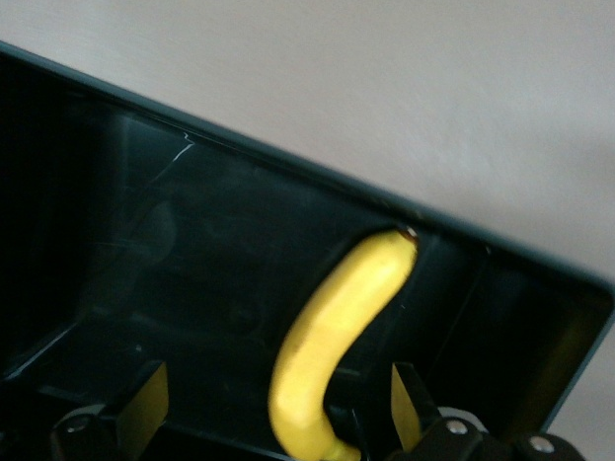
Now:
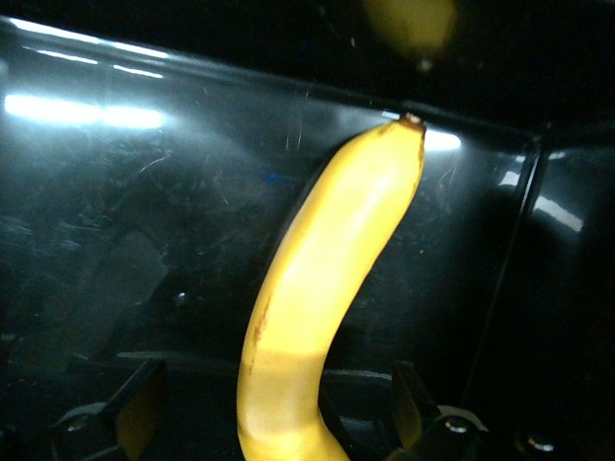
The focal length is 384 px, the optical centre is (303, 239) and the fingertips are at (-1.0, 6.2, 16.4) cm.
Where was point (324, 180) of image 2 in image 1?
[352, 262]
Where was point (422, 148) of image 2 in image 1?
[414, 253]
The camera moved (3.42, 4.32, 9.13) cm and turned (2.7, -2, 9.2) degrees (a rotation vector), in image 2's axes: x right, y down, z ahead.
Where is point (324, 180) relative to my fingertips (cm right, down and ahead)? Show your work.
In image 1: (352, 262)
Lens distortion: small
Without the rotation = (352, 262) rotated by (-2.7, 2, -9.2) degrees = (370, 271)
Disparity in y = 271 - 180 = 91 px
Pixels from centre = 271 - 239 = 32 px
Depth = (focal length · move down - pixels from centre · move ahead) / disparity = (384 · 4.32 - 32 · 9.13) / 91 = (1658.88 - 292.16) / 91 = 1366.72 / 91 = 15.0 cm
Right of the camera = (x - centre x) · depth / focal length = (324 - 303) · 15.0 / 384 = 0.8 cm
Down from the camera = (y - centre y) · depth / focal length = (180 - 239) · 15.0 / 384 = -2.3 cm
From the fingertips = (right, down, depth) - fingertips = (0.8, -2.3, 15.0) - (-1.0, 6.2, 16.4) = (1.8, -8.5, -1.4) cm
Between the fingers? no
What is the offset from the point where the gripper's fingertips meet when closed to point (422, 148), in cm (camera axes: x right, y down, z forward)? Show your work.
In image 1: (414, 253)
Lens distortion: small
Without the rotation = (414, 253) rotated by (-2.7, 2, -9.2) degrees = (431, 252)
Disparity in y = 252 - 148 = 104 px
Pixels from centre = 252 - 239 = 13 px
Depth = (focal length · move down - pixels from centre · move ahead) / disparity = (384 · 4.32 - 13 · 9.13) / 104 = (1658.88 - 118.69) / 104 = 1540.19 / 104 = 14.8 cm
Right of the camera = (x - centre x) · depth / focal length = (422 - 303) · 14.8 / 384 = 4.6 cm
Down from the camera = (y - centre y) · depth / focal length = (148 - 239) · 14.8 / 384 = -3.5 cm
From the fingertips = (right, down, depth) - fingertips = (4.6, -3.5, 14.8) - (-1.0, 6.2, 16.4) = (5.6, -9.7, -1.6) cm
Between the fingers? no
